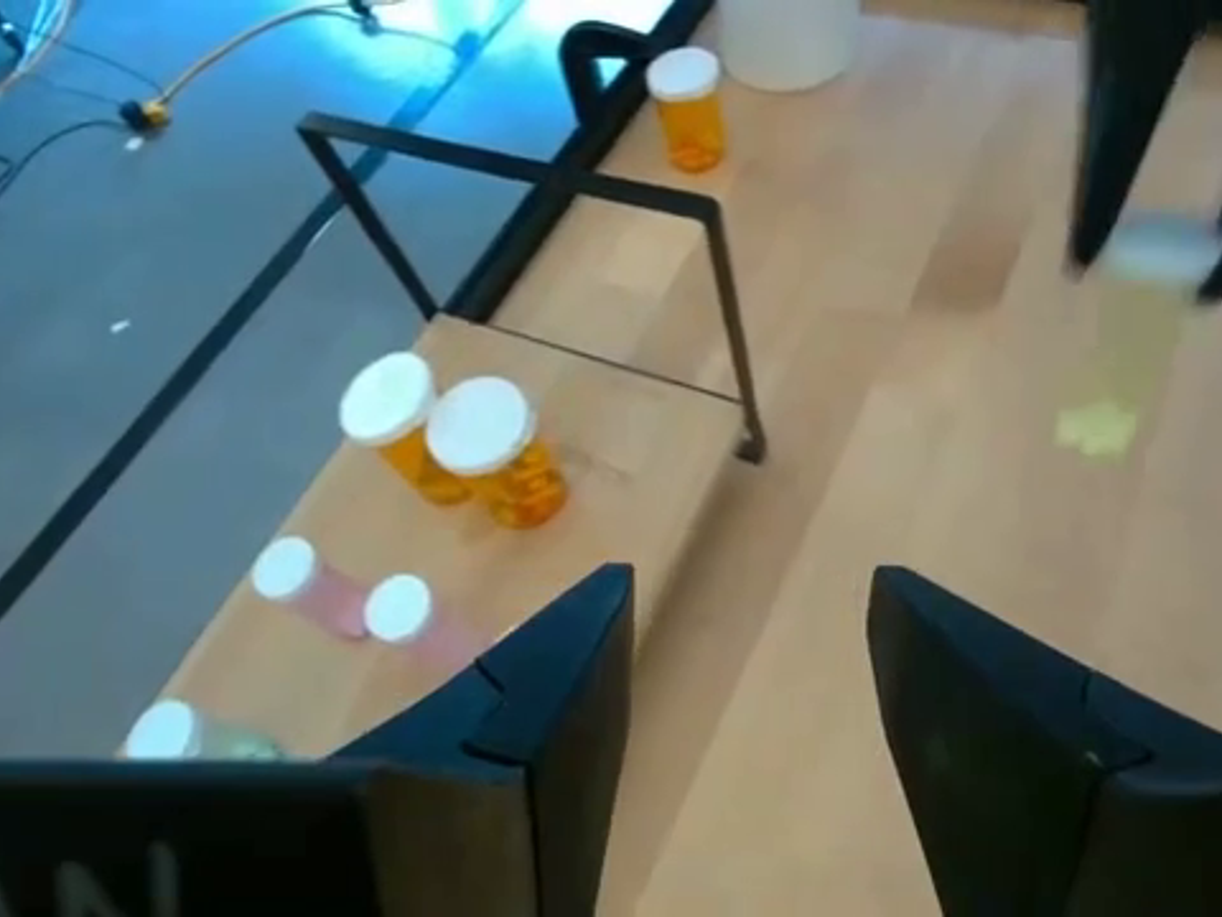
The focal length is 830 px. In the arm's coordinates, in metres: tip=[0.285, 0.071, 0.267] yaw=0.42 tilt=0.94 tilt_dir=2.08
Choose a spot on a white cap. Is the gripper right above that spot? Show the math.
White cap: at (482, 421)
Going straight down, the gripper lands at: (794, 882)
Gap right in the image ≈ -0.116 m
Gap up in the image ≈ 0.162 m
Image right, in the arm's axes = (cos(yaw), sin(yaw)) = (cos(0.42), sin(0.42)) = (0.913, 0.408)
Image up, in the arm's axes = (-sin(yaw), cos(yaw)) = (-0.408, 0.913)
Move = gap right · image right + gap up · image up = -0.116 · (0.913, 0.408) + 0.162 · (-0.408, 0.913) = (-0.172, 0.101) m
Goal = tip + move = (0.285, 0.071) + (-0.172, 0.101) = (0.113, 0.172) m
Distance to move = √((-0.172)² + 0.101²) = 0.199 m
Lined up (within 0.02 m)? 0.199 ≥ 0.02, so no
